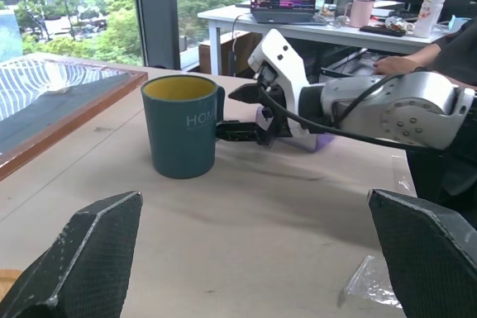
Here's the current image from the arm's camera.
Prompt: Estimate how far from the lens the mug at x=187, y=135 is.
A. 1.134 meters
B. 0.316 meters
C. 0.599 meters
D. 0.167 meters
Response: B

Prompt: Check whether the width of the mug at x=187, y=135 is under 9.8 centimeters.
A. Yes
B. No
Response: A

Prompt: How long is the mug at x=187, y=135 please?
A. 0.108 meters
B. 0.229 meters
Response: A

